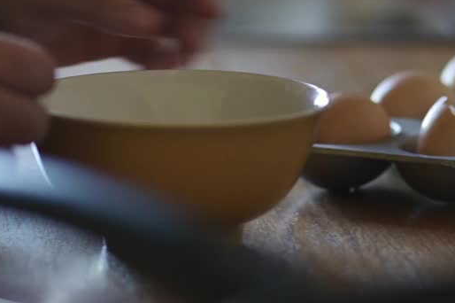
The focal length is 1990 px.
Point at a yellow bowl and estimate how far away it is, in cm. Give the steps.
Position in the image: (191, 134)
Edges: (52, 118), (309, 150)
Span in pixels = sqrt((309 - 52)**2 + (150 - 118)**2) = 259 px
True span ~ 13.3 cm
Depth = focal length * true span / span in pixels = 1990 * 13.3 / 259 = 102.2 cm
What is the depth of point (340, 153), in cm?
109.1
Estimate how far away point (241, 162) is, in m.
1.019
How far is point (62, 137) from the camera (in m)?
1.030
